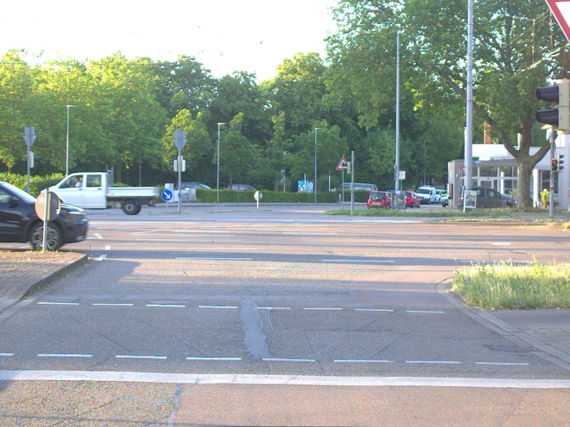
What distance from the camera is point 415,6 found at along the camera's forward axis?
64607mm

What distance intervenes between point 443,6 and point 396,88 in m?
7.76

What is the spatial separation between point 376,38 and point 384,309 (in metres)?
50.7

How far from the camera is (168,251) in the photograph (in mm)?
27138

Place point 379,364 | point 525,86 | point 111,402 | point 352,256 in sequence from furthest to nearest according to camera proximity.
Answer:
point 525,86 → point 352,256 → point 379,364 → point 111,402

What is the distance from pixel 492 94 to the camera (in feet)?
217

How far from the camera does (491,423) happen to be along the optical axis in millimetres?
8491

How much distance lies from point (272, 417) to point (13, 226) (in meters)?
18.0

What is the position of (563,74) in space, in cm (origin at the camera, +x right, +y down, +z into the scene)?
(1472, -731, 6470)

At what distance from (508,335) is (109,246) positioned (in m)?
15.7

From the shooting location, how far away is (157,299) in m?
16.8

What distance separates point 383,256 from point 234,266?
436 centimetres

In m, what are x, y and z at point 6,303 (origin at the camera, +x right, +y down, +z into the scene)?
(-3.54, 1.14, 15.46)

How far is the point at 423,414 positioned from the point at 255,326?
5377 mm

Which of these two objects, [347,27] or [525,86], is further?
[347,27]

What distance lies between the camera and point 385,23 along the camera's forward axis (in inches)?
2801

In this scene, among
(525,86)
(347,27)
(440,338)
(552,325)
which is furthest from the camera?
(347,27)

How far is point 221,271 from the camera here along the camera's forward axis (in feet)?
72.0

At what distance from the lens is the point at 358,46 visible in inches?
2596

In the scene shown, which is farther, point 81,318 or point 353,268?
point 353,268

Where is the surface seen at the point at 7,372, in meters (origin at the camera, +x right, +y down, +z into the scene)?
(-2.34, 1.33, 10.24)

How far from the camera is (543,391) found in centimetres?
998

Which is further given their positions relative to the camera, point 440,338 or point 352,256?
point 352,256
